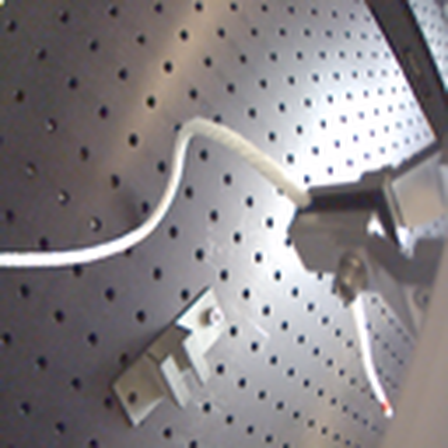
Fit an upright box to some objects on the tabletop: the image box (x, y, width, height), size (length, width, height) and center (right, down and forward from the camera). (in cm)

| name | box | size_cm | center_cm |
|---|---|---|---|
| metal bracket | [112, 290, 116, 137] | [8.9, 3.2, 2.9] | [-3.0, 7.1, 24.3] |

